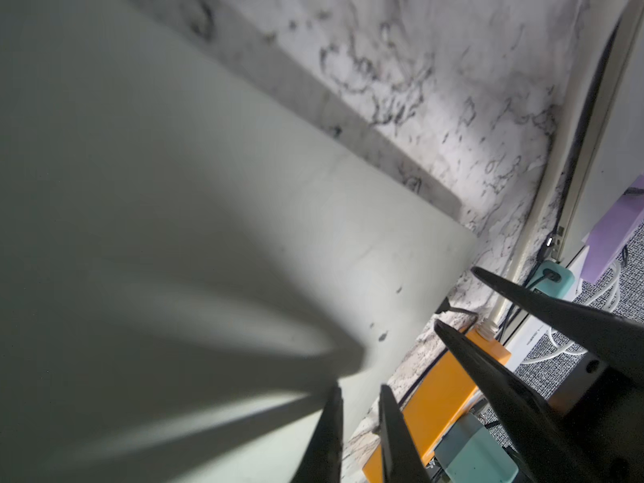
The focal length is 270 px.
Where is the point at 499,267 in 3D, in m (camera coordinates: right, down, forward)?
(0.120, 0.017, 0.168)

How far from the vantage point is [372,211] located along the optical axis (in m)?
0.061

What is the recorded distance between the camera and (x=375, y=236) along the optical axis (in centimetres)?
6.5

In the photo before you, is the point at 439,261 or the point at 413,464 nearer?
the point at 413,464

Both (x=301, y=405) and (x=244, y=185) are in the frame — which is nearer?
(x=244, y=185)

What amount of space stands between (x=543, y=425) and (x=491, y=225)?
3.26 inches

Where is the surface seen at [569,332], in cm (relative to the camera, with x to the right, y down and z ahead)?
(9.2, 3.2, 8.9)

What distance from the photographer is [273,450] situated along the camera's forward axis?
89mm

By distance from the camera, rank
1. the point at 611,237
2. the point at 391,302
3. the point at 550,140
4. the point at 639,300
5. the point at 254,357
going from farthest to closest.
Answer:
the point at 639,300
the point at 611,237
the point at 550,140
the point at 391,302
the point at 254,357

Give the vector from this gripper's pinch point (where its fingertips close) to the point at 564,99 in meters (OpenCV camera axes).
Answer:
(0.093, -0.110, 0.012)

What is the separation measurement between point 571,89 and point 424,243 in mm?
96

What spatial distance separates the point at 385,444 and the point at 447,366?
0.482 ft

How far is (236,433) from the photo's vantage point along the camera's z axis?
2.89 inches

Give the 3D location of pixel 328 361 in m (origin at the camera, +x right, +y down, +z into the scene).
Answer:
(0.003, 0.034, 0.081)

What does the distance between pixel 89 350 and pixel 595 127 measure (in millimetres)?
203

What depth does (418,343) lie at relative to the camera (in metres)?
0.156

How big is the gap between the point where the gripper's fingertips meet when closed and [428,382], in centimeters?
13.3

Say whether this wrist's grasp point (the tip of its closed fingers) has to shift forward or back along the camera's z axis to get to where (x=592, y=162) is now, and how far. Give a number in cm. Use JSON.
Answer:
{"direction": "forward", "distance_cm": 4.2}

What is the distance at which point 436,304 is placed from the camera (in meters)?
0.107

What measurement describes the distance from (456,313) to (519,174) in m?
0.089

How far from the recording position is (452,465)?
194 millimetres

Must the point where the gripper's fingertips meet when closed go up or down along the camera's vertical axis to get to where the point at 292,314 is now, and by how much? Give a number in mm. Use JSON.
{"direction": "up", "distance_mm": 36}

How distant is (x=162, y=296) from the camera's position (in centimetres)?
4.6

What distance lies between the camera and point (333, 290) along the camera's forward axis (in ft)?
0.219

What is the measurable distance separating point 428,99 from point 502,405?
10.4cm

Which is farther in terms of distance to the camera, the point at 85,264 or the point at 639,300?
the point at 639,300

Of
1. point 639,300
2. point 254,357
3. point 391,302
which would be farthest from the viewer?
point 639,300
